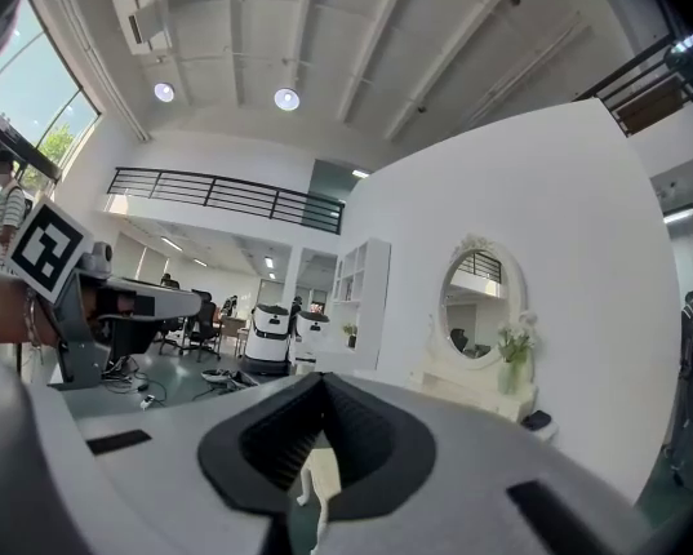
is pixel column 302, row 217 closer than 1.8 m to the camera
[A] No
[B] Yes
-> [A] No
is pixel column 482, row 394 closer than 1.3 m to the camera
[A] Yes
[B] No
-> [A] Yes
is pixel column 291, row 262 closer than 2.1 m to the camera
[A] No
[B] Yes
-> [A] No
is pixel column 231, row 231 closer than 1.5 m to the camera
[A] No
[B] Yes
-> [A] No
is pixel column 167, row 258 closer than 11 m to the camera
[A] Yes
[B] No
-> [A] Yes
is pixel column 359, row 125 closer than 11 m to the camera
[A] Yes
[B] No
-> [A] Yes
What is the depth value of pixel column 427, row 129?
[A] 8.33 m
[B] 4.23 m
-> [B] 4.23 m
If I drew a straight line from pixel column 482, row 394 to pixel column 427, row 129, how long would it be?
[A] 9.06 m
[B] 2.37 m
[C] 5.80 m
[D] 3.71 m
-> [C] 5.80 m
